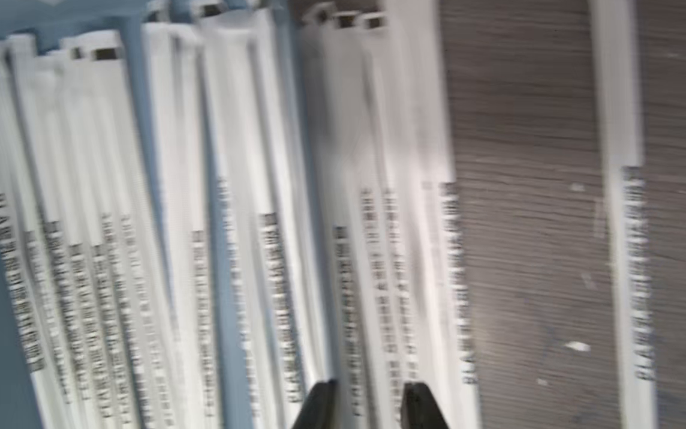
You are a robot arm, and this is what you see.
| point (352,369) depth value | 0.199m |
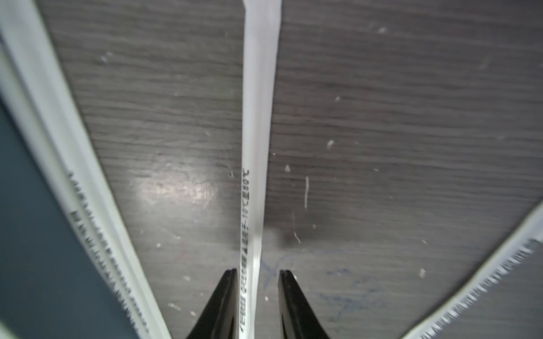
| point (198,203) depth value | 0.094m |
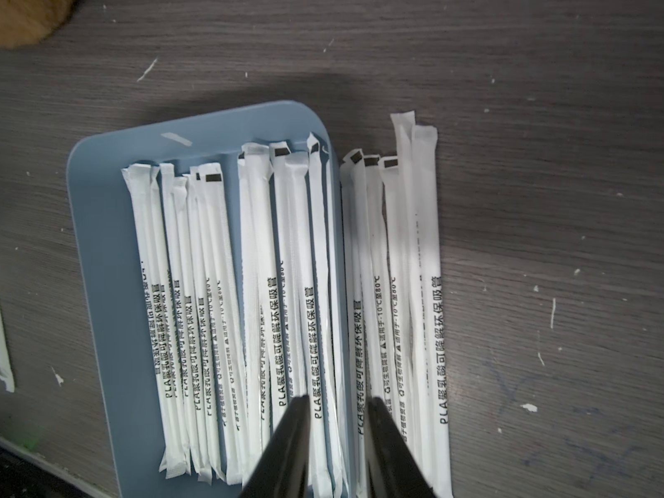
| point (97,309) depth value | 0.206m |
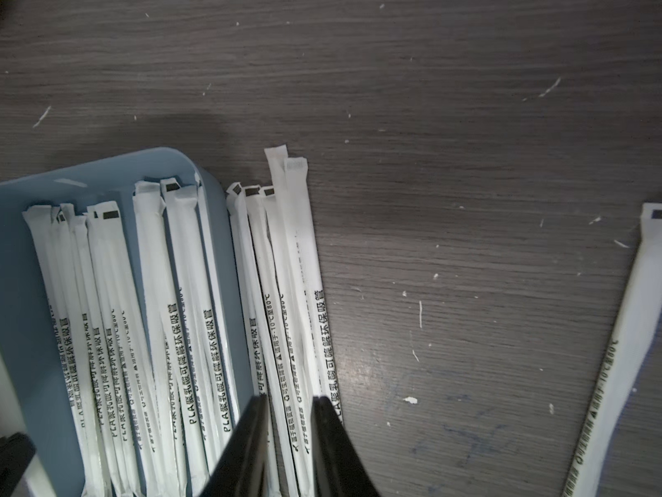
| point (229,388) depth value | 0.200m |
